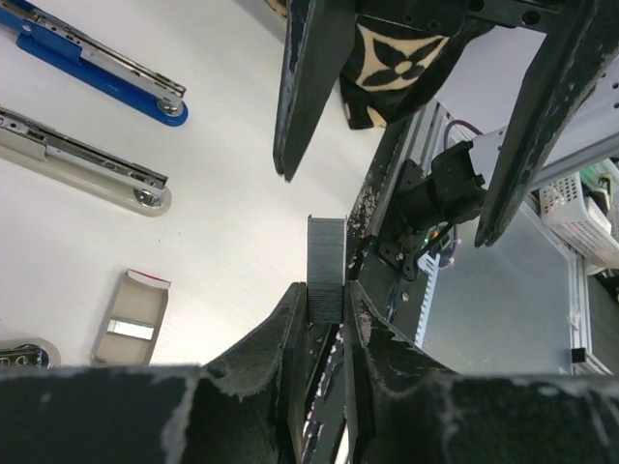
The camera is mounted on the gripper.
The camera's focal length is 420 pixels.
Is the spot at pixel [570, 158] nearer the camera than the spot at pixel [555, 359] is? Yes
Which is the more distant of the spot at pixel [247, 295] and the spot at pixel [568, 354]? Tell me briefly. The spot at pixel [568, 354], by depth.
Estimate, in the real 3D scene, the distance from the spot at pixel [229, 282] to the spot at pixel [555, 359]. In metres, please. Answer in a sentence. It's about 0.642 m.
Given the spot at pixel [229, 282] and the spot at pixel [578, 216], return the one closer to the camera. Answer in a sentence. The spot at pixel [229, 282] is the nearer one.
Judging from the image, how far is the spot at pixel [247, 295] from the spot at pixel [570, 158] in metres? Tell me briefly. About 0.359 m apart.
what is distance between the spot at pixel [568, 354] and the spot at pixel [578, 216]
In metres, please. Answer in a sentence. I get 0.280 m.
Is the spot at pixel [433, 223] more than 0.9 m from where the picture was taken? No
